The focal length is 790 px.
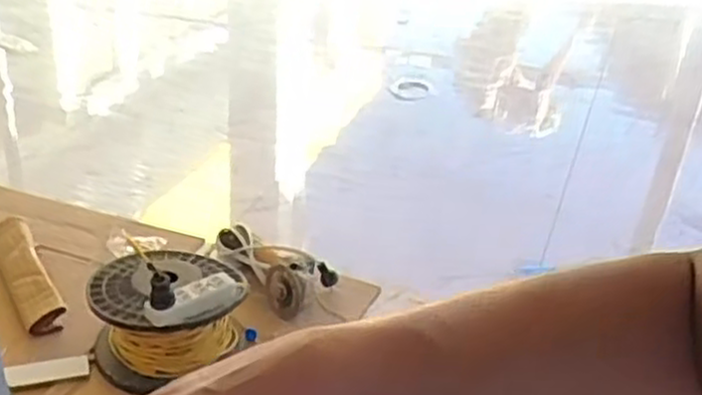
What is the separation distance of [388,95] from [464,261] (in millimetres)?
644

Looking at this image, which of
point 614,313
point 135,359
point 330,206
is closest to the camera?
point 614,313

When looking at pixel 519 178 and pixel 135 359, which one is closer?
pixel 135 359

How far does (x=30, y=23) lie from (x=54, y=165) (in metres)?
1.07

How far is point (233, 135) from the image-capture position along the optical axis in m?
1.94

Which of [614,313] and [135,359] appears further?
[135,359]

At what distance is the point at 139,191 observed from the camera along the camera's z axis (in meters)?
1.74

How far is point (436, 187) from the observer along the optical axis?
1.79 m

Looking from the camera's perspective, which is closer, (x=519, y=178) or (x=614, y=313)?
(x=614, y=313)

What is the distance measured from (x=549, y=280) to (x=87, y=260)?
3.889ft

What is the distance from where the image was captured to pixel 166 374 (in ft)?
3.77

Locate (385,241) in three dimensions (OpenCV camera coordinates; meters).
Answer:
(0.073, 0.101, 1.802)

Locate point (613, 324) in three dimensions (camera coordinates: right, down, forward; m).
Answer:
(0.135, 0.068, 0.431)

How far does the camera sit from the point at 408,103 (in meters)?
2.26

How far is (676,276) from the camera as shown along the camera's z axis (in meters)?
0.45

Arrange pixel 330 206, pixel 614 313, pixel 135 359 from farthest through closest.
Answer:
pixel 330 206
pixel 135 359
pixel 614 313

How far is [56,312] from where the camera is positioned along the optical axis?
4.047 ft

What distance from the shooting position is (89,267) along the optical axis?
144.4cm

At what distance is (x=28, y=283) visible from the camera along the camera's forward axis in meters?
1.30

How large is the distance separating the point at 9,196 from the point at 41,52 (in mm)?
1008

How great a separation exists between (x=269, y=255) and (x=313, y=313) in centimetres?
13.0

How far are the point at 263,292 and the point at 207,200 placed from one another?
41.3 centimetres

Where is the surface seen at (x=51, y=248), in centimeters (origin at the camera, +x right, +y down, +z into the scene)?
(-57.4, 9.5, 144.7)
